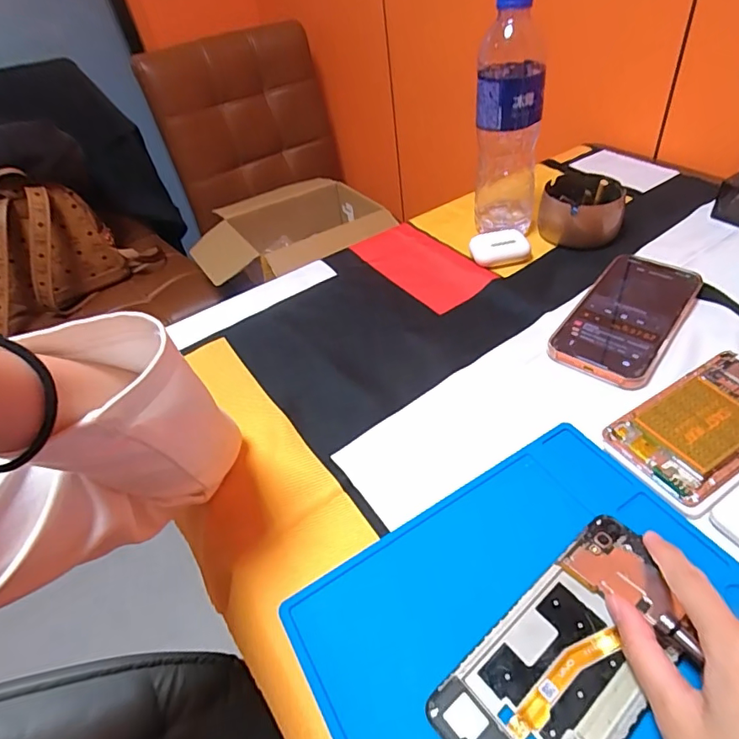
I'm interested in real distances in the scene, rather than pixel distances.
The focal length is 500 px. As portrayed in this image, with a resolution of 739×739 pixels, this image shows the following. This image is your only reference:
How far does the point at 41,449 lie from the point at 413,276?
0.388m

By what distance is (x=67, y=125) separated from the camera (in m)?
1.124

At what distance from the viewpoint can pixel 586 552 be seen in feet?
0.919

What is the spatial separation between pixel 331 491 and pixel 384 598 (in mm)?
78

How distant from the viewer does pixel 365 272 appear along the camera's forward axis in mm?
540

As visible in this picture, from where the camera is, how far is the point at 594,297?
439 millimetres

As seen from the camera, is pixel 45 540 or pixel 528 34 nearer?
pixel 45 540

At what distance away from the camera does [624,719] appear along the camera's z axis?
226 millimetres

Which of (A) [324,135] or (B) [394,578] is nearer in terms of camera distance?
(B) [394,578]

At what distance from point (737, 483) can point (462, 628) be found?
0.631 feet

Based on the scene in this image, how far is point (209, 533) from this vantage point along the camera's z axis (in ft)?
1.127

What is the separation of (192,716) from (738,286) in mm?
638

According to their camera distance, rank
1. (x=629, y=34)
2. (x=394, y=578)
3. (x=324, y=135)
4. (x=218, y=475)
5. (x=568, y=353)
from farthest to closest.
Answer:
1. (x=324, y=135)
2. (x=629, y=34)
3. (x=568, y=353)
4. (x=218, y=475)
5. (x=394, y=578)

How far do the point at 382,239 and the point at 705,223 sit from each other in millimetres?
362

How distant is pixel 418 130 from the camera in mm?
1589

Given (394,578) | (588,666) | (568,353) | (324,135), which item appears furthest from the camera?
(324,135)

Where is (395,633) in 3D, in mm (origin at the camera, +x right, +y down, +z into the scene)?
(15, 149, 284)

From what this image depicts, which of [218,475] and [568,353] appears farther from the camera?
[568,353]

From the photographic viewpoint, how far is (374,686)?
0.883 ft

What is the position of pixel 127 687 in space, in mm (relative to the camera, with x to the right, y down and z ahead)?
(-206, 273, 451)

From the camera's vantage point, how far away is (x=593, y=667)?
0.244 meters

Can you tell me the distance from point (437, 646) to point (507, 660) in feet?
0.140

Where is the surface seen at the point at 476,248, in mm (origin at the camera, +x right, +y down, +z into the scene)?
(114, -128, 515)
